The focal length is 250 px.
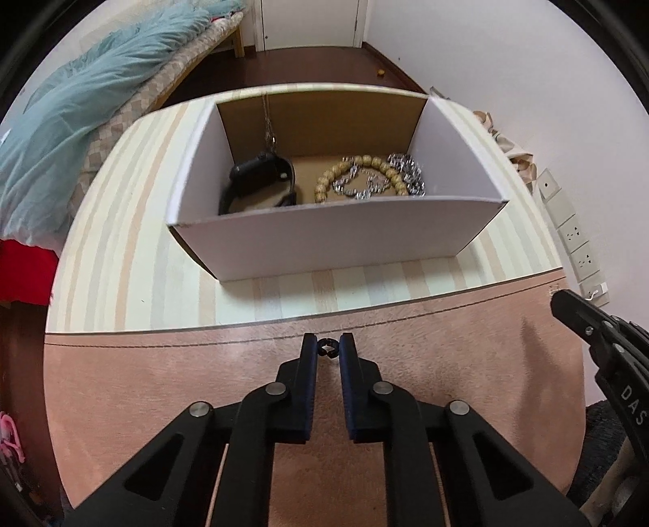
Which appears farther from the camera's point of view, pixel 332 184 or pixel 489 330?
pixel 332 184

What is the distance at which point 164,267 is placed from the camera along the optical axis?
162 millimetres

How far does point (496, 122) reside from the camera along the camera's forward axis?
63.8 cm

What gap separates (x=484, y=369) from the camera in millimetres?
143

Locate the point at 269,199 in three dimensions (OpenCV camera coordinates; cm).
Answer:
(-4.5, -6.0, 18.8)

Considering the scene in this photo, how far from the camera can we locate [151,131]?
237 mm

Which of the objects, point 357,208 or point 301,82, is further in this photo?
point 301,82

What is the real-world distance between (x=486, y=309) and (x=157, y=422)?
0.252 meters

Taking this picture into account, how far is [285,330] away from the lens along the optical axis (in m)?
0.150

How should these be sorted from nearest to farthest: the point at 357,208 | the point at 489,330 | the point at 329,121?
the point at 357,208 → the point at 489,330 → the point at 329,121

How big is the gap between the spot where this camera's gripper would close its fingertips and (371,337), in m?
0.035

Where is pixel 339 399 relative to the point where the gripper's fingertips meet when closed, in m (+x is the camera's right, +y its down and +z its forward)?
(0.008, 0.039, 0.005)

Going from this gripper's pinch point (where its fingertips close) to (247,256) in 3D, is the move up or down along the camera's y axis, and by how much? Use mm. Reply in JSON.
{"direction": "up", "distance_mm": 45}

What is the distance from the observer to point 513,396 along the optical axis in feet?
0.438

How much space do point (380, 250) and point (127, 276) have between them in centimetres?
19.7

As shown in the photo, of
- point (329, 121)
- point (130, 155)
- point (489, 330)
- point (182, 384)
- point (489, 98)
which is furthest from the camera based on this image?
point (489, 98)

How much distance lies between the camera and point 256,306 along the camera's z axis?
15.5cm

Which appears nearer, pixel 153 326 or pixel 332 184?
pixel 153 326

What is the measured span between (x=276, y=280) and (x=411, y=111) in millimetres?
179

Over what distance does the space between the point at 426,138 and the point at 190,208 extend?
7.42 inches

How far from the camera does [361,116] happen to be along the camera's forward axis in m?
0.175

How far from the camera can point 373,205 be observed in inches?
4.15

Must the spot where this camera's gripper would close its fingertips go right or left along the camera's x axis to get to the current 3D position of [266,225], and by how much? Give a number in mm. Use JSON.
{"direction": "left", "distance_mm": 27}

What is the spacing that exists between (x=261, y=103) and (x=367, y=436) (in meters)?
0.208

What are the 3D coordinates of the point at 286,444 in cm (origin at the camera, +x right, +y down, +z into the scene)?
(-2.3, 10.1, 12.2)

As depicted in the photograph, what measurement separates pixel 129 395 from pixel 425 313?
0.726 ft

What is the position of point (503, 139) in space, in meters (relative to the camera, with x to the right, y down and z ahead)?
(0.612, -0.470, 0.600)
